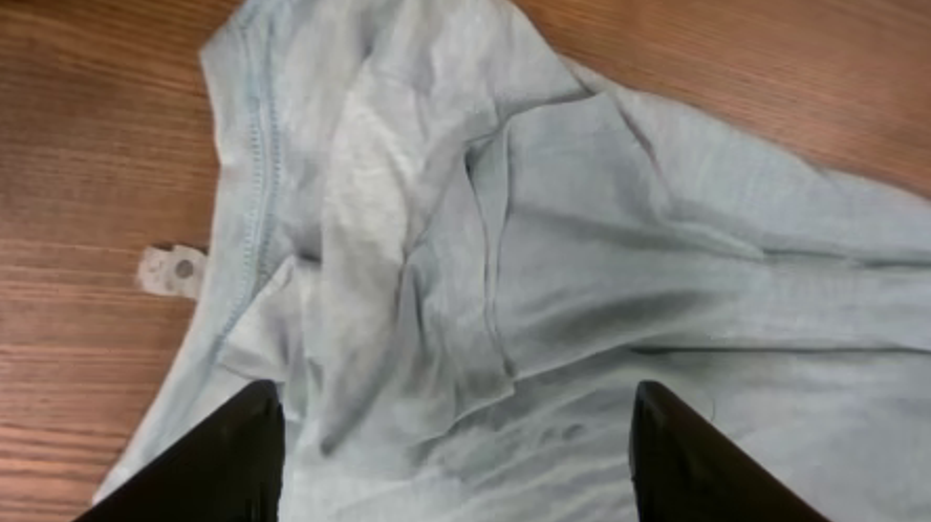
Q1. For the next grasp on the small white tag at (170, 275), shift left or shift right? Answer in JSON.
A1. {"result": "left"}

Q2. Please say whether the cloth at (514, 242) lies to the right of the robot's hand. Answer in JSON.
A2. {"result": true}

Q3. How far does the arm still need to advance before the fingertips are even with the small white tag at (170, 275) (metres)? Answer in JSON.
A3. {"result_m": 0.125}

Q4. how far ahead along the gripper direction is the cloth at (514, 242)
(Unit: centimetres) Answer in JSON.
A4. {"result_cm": 16.4}

